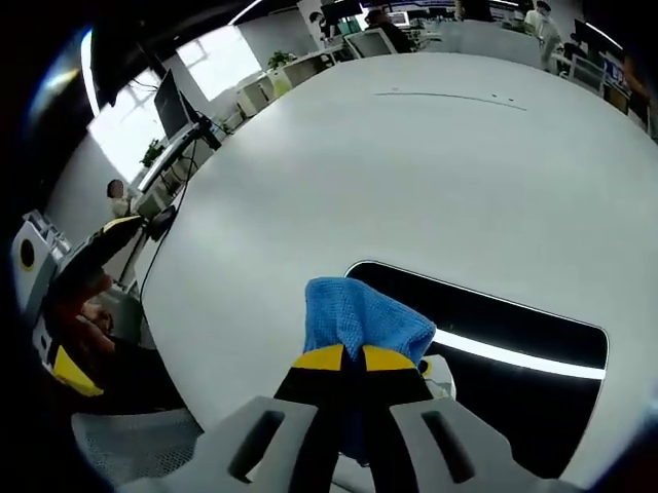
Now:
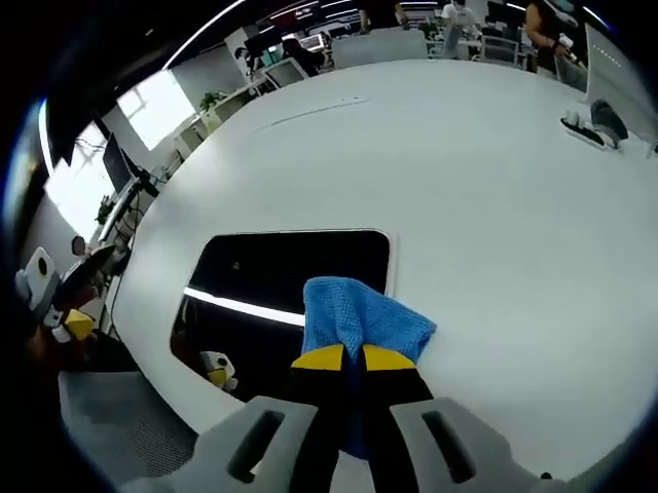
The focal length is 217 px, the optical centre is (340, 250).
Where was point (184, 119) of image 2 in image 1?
[249, 75]
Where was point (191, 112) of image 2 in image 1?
[257, 69]
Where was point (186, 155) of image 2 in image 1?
[250, 110]
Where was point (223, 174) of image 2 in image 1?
[346, 146]
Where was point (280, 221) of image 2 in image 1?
[503, 284]
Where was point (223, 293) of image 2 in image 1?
hidden
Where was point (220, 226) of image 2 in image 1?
[377, 247]
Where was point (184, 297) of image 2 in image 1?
hidden
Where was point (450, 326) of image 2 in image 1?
out of view
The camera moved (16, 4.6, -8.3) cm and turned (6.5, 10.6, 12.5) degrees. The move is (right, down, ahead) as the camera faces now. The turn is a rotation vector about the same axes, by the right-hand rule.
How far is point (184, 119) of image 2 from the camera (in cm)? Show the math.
Same point in image 1: (249, 75)
Lens distortion: too large to triangulate
Depth ≈ 331.9 cm
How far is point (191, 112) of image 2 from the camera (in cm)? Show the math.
Same point in image 1: (257, 69)
Lens distortion: too large to triangulate
Depth ≈ 335.9 cm
